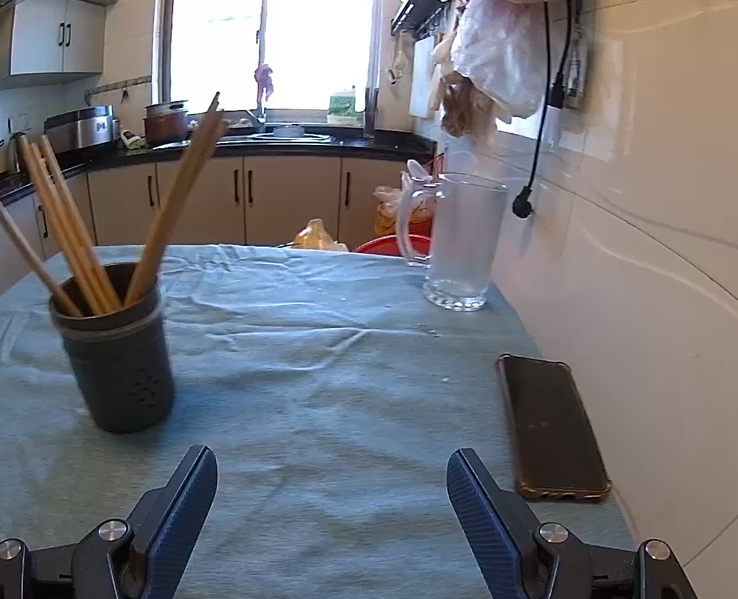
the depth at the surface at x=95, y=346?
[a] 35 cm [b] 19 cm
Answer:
b
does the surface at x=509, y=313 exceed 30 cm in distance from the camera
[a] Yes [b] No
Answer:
a
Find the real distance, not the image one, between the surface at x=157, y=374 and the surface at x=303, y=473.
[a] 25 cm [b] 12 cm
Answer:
b
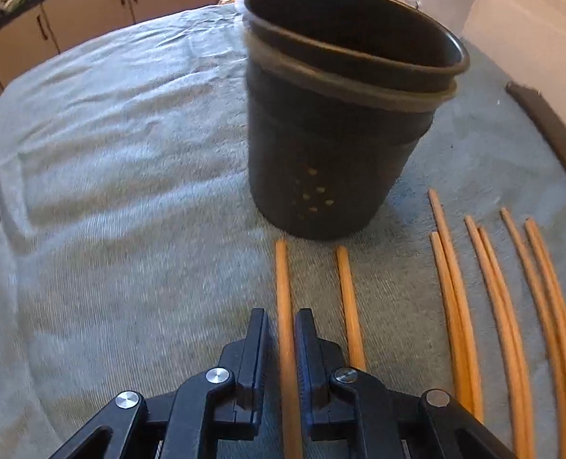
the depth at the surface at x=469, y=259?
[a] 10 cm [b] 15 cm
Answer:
b
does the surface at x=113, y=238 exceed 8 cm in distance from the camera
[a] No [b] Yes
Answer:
b
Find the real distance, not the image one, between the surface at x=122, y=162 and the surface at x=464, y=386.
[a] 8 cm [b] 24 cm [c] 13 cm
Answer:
b
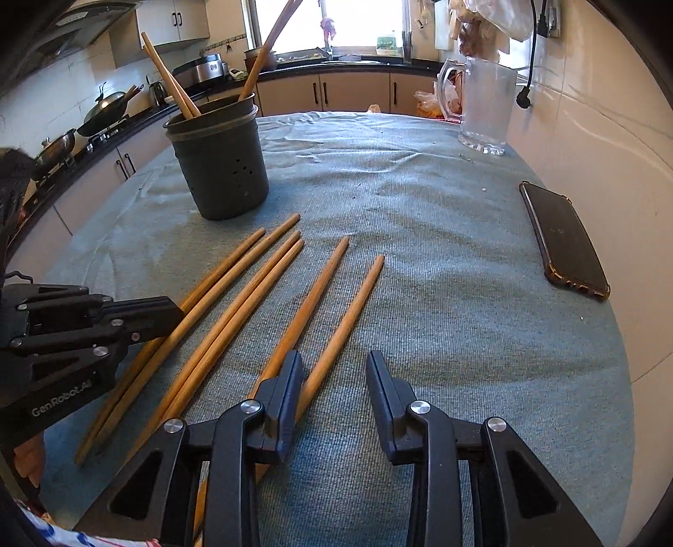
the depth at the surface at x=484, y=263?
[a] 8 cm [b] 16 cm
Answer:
b
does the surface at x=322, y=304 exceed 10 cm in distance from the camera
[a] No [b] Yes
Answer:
b
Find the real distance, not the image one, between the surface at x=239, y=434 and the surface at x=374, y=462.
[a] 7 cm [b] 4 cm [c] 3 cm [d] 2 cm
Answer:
a
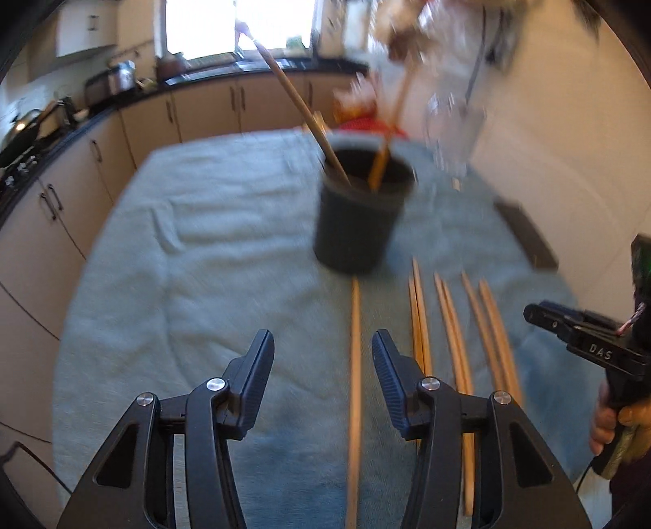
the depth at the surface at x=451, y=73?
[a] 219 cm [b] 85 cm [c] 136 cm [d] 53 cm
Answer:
d
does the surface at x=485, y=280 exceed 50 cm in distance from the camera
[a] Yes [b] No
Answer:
b
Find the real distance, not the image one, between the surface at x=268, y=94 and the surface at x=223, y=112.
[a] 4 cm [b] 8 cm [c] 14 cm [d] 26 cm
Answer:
d
